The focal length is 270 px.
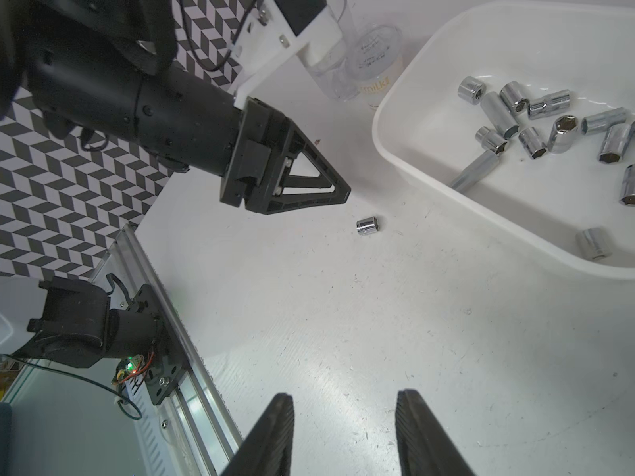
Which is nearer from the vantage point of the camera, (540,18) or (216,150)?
(216,150)

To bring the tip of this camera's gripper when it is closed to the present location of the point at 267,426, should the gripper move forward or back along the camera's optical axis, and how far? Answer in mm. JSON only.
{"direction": "back", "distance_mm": 21}

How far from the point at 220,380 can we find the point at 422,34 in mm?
481

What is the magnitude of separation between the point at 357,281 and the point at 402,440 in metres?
0.200

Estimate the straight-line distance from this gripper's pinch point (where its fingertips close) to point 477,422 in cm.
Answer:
17.0

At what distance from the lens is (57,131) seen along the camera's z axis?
180 millimetres

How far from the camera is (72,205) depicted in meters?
0.522

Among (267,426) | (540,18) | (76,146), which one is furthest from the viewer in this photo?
(76,146)

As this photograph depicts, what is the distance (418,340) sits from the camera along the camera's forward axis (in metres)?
0.232

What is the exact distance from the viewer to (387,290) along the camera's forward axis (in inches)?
10.28

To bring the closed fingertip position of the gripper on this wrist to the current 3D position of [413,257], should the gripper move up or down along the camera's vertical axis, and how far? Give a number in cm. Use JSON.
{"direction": "up", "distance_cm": 3.6}

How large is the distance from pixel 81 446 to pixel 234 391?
301 mm

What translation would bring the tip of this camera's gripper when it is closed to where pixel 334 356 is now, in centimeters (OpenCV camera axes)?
(1.2, 5.7, 17.1)

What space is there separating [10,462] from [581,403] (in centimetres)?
82.0

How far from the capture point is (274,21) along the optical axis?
18.3 centimetres

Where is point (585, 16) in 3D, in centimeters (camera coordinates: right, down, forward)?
(19.7, -15.2, 19.7)

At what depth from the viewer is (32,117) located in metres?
0.449

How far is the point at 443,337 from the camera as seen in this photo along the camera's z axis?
0.224 meters

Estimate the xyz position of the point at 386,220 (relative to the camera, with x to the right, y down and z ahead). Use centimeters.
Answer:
(7.5, -1.7, 28.6)

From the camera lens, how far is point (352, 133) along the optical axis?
0.349m

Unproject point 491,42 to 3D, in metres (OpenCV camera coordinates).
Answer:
(0.168, -0.176, 0.260)

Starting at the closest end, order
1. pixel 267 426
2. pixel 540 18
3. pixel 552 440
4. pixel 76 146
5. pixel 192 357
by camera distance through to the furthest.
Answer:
pixel 267 426, pixel 552 440, pixel 540 18, pixel 192 357, pixel 76 146

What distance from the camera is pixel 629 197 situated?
7.40 inches

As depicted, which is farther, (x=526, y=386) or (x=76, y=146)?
(x=76, y=146)

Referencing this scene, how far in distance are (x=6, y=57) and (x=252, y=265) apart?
260 mm

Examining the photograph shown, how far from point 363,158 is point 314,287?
0.514ft

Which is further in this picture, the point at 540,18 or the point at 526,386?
the point at 540,18
